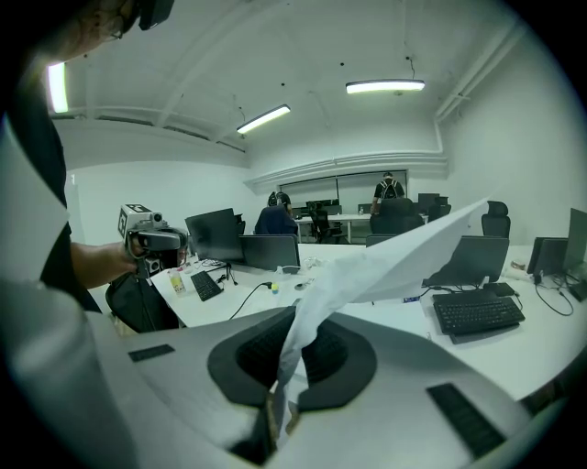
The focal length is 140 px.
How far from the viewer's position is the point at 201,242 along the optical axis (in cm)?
101.2

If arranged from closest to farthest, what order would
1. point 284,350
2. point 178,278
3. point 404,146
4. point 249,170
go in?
point 284,350 < point 178,278 < point 404,146 < point 249,170

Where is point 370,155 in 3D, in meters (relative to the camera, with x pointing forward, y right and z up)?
(2.501, 1.608, 1.754)

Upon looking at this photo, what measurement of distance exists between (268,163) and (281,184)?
75.8cm

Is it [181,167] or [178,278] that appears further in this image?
[181,167]

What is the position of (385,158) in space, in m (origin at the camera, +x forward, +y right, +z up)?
(2.505, 2.007, 1.731)

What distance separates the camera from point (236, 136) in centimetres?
333.0

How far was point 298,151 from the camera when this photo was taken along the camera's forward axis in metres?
3.327

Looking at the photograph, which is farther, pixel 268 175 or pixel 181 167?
pixel 268 175

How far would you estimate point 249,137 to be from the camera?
11.845 feet

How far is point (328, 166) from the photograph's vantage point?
10.096 feet

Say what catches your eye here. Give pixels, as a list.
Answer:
- paper [396,265]

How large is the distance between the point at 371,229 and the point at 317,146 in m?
2.845

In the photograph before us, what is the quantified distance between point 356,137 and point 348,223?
2030 mm

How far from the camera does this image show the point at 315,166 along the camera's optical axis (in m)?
3.104

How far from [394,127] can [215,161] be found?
14.713 feet

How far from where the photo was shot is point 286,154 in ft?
11.436

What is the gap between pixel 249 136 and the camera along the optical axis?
351.9 cm
